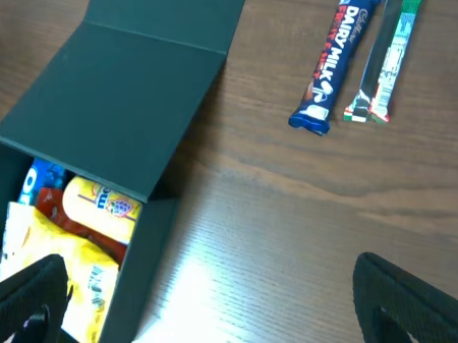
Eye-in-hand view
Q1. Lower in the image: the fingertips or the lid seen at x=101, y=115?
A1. The fingertips are lower in the image.

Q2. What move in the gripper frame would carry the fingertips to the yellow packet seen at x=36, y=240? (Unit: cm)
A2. You'd move 18.2 centimetres to the left, 15.4 centimetres down and 20.8 centimetres forward.

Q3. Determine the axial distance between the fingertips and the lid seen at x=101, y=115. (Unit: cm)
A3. 25.8 centimetres more.

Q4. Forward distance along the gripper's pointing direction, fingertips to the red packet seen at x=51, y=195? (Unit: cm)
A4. About 25.9 centimetres, forward only.

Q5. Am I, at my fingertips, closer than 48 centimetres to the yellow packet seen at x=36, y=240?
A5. yes

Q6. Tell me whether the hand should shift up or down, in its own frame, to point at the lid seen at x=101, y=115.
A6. In the end effector's frame, the vertical direction toward the lid seen at x=101, y=115 is down.

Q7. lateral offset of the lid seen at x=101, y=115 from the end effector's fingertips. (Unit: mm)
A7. Should be 110 millimetres to the left.

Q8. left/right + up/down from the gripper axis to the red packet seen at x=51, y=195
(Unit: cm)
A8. The alignment correction needed for the red packet seen at x=51, y=195 in the tool frame is 18.2 centimetres to the left and 12.9 centimetres down.

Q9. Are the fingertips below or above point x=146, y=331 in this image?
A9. The fingertips appear above point x=146, y=331 in the image.

